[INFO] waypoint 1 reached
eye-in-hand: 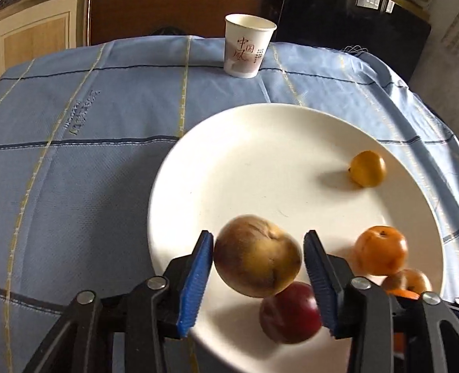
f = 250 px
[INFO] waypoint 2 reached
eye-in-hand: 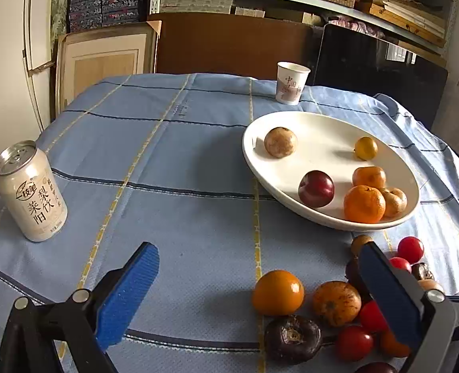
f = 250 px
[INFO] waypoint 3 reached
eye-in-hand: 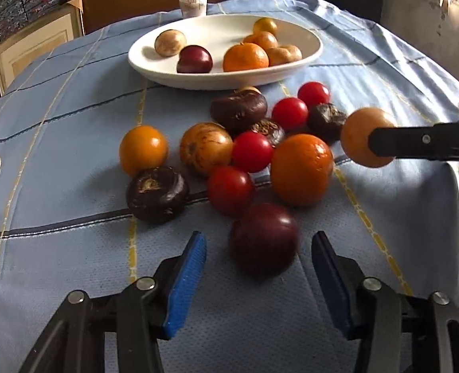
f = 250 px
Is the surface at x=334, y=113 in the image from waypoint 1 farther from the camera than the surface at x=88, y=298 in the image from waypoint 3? yes
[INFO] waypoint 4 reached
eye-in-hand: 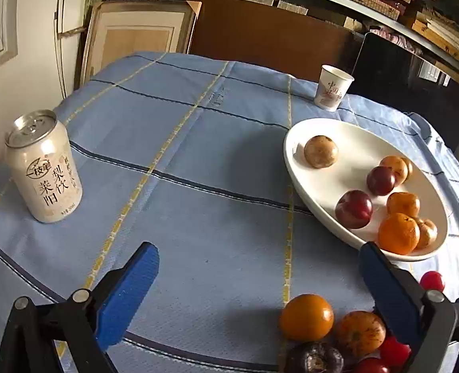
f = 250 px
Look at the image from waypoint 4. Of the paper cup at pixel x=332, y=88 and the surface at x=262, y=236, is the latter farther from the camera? no
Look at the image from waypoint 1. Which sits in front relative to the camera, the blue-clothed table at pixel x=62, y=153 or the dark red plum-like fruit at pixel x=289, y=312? dark red plum-like fruit
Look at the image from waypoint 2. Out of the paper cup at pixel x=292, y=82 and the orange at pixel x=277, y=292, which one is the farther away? paper cup
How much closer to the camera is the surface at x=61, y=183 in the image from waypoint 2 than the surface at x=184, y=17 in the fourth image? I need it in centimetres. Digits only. 74.9
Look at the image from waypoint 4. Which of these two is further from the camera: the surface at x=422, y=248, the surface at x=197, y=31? surface at x=197, y=31
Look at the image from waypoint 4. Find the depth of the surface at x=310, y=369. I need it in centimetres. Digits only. 12.7
